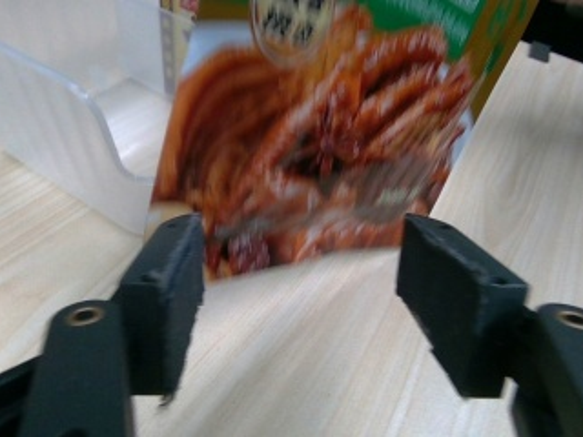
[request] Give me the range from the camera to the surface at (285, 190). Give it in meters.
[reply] 0.162 meters.
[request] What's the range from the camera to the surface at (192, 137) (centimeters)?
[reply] 12.9 centimeters.
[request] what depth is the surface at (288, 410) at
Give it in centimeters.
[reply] 16.3 centimeters.
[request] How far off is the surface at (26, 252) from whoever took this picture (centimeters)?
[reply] 18.5 centimeters.
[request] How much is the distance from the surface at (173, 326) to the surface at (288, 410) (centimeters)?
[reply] 10.9 centimeters.
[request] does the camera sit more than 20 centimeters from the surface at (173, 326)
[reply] No.
